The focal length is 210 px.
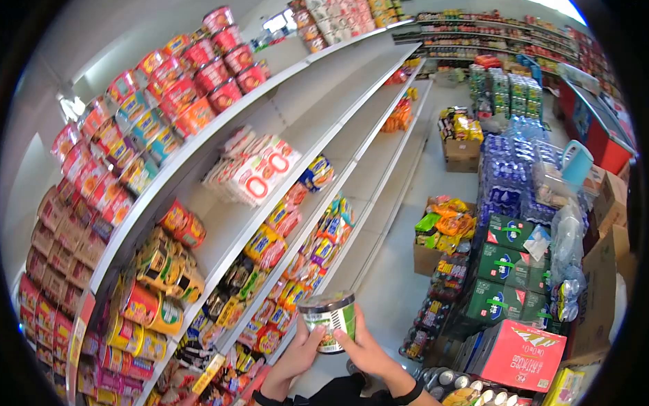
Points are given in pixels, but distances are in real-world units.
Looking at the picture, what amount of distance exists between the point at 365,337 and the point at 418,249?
1.02m

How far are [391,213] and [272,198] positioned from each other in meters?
1.32

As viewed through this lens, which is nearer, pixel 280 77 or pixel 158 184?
pixel 158 184

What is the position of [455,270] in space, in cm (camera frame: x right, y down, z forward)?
(67.7, 33.9, 90.0)

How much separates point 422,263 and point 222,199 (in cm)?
129.2

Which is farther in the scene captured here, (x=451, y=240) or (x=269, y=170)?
(x=451, y=240)

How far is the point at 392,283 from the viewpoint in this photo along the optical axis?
1491mm

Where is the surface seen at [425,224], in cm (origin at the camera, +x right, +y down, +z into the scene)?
(61.2, 12.4, 117.3)

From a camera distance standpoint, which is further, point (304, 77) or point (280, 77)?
point (304, 77)

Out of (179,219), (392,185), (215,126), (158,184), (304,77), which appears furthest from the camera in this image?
(392,185)

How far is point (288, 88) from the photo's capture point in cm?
123.3

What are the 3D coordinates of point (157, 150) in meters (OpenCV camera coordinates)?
(-0.648, -0.209, 0.618)

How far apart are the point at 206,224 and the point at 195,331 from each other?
530 millimetres

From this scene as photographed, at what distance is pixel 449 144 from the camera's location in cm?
177.7

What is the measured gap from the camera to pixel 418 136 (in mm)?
2334

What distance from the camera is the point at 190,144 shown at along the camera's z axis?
1.765 feet

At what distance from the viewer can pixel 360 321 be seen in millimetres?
369

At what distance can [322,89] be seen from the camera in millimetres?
1476

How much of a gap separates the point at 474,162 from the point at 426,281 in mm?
1342

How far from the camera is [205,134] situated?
1.799 ft

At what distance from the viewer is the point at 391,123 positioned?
5.957 feet

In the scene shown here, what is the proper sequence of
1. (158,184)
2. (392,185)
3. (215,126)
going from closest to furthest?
(158,184) < (215,126) < (392,185)

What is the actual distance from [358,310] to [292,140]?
1098 mm
